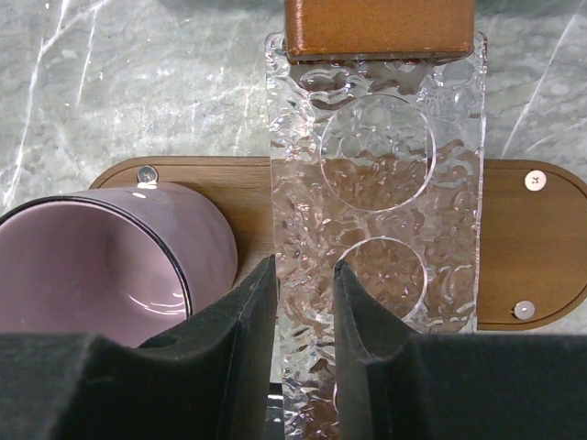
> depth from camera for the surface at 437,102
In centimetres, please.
12.9
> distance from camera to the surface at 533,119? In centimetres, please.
22.7
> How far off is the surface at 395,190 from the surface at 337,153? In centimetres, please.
2.4
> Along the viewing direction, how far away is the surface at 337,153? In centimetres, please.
13.5
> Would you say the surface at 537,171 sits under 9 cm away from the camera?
nope
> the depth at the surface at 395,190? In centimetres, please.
13.7
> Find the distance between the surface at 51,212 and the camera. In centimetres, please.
15.9
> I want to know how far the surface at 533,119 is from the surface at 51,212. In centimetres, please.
25.3
